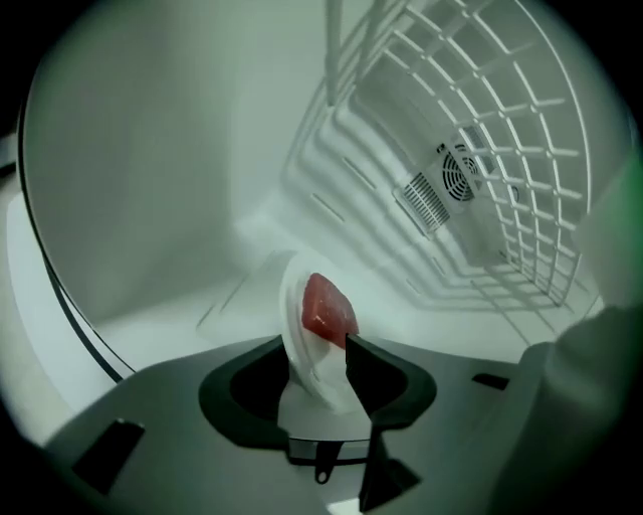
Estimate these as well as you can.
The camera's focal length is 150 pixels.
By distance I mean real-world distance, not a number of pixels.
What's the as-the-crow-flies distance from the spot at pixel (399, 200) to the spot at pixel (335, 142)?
111 mm
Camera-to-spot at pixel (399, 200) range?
185 mm
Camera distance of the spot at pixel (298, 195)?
188 mm
